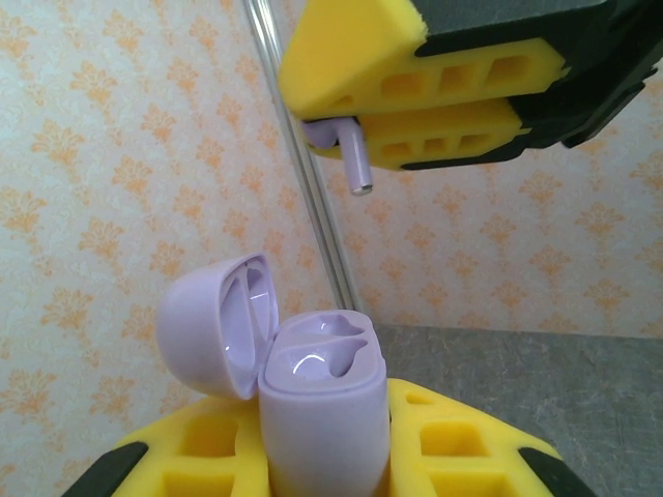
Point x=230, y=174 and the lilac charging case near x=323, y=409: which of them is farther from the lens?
point x=230, y=174
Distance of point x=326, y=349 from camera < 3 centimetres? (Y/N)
N
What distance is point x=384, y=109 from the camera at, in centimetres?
10.1
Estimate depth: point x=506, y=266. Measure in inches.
27.4
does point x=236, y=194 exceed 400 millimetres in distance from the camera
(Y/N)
Y
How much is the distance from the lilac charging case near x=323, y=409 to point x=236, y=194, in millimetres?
668
